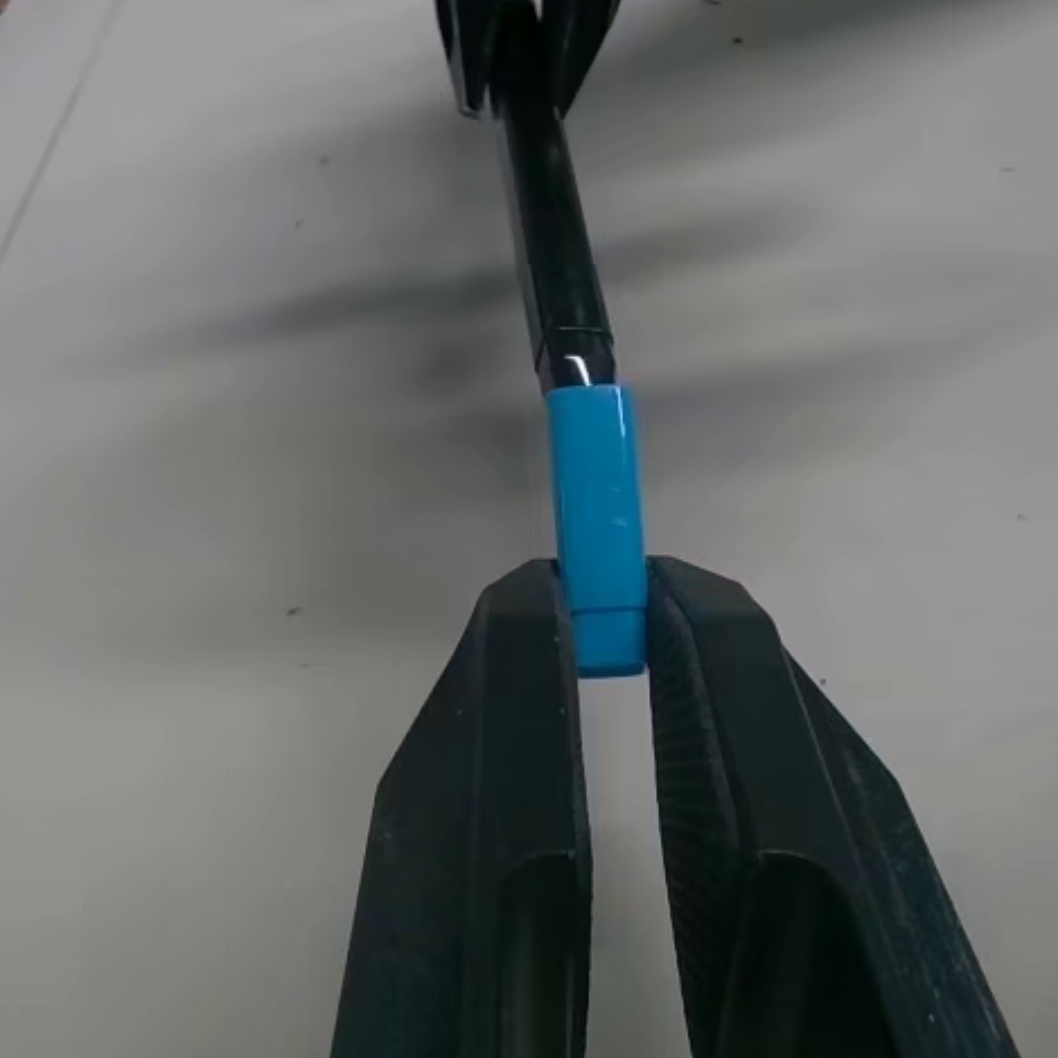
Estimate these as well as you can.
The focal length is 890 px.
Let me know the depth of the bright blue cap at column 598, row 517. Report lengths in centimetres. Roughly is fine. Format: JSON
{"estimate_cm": 10}

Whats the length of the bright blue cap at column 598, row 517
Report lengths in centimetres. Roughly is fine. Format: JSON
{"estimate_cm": 3}

